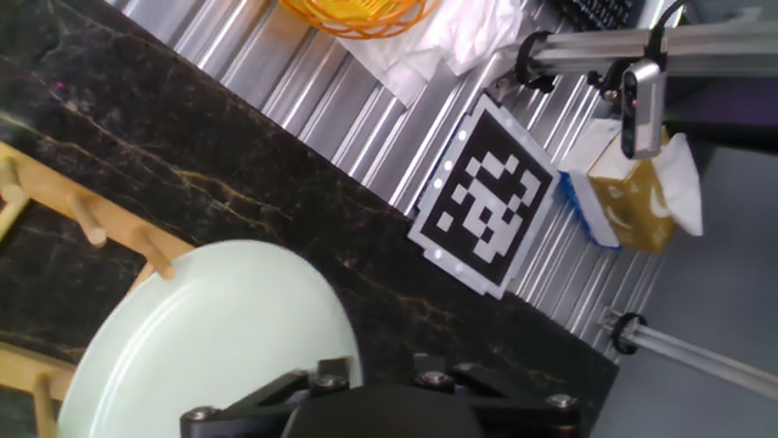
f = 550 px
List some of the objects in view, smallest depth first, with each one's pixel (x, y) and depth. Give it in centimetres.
1. wooden dish rack: [23, 179]; 34.5 cm
2. white tissue: [462, 34]; 53.2 cm
3. black and white marker board: [488, 198]; 61.1 cm
4. tissue box: [630, 194]; 62.3 cm
5. white tissue: [675, 168]; 62.5 cm

